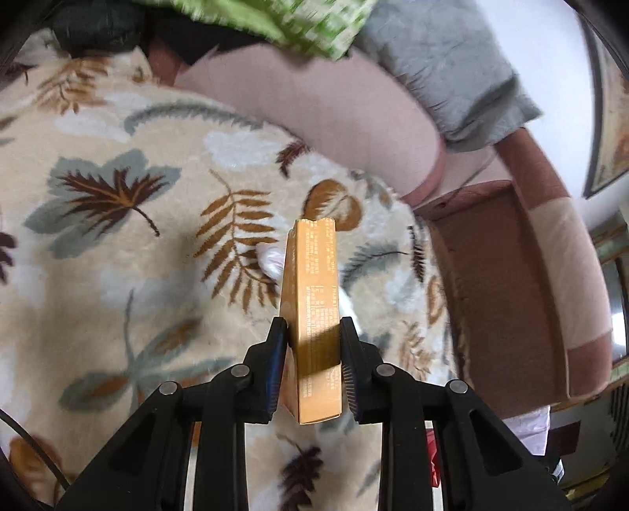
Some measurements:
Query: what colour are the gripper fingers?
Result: The gripper fingers are black.
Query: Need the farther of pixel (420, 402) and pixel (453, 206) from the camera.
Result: pixel (453, 206)
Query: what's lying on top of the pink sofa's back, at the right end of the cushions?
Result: a grey pillow or cushion
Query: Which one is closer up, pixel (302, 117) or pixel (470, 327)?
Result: pixel (302, 117)
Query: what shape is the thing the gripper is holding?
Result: It's a long, narrow rectangular box.
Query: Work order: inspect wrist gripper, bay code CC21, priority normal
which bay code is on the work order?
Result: CC21
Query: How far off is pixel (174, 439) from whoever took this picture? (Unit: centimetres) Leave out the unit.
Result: 4.8
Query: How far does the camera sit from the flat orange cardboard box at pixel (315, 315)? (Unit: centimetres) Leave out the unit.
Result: 10.6
